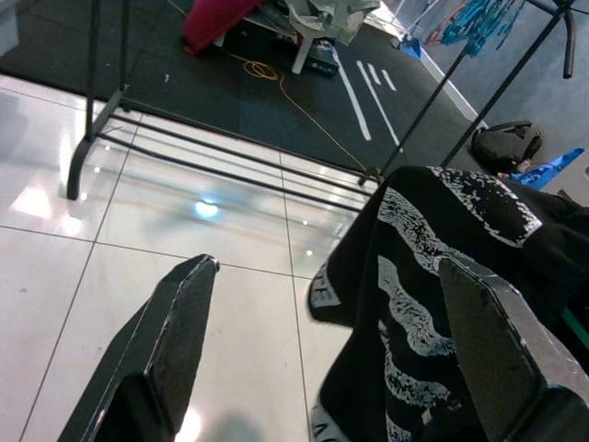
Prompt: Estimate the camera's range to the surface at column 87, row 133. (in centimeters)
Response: 106.8 cm.

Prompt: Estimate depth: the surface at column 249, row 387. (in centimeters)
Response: 80.6 cm.

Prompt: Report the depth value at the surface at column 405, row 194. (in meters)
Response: 0.406 m.

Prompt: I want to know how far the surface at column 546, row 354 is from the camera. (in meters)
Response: 0.068 m.

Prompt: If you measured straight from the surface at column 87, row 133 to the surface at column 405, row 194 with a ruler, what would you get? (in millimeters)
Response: 988 mm.

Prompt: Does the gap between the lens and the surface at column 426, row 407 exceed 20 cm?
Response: Yes.

